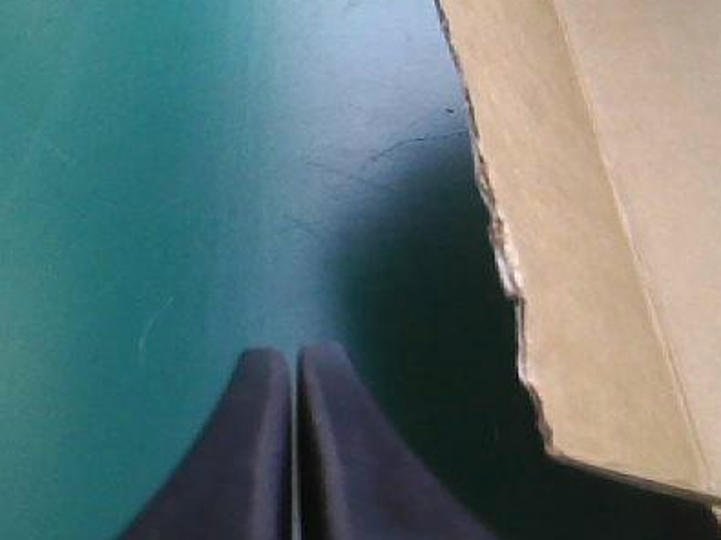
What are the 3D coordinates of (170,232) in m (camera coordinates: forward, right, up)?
(0.308, -0.065, 0.013)

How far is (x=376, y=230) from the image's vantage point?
0.312 metres

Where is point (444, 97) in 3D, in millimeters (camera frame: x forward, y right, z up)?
(351, 33, 67)

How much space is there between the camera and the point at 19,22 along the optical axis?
0.370 meters

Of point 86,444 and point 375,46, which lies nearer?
point 86,444

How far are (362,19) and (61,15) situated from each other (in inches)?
5.12

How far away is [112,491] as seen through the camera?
255 millimetres

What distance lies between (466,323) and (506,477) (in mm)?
49

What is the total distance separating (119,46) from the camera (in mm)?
363

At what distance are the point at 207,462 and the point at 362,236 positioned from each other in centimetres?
22.4

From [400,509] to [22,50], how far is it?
0.333 metres

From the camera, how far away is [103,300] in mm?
291

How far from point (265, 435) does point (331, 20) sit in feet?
1.012

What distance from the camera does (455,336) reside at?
0.289 m

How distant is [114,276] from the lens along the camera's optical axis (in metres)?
0.296

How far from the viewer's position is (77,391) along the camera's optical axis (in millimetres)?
272

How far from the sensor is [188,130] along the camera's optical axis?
33.6 cm

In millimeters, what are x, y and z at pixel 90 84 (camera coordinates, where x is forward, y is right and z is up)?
(349, -108, 74)

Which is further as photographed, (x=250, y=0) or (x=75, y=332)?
(x=250, y=0)

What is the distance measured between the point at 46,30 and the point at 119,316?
152mm
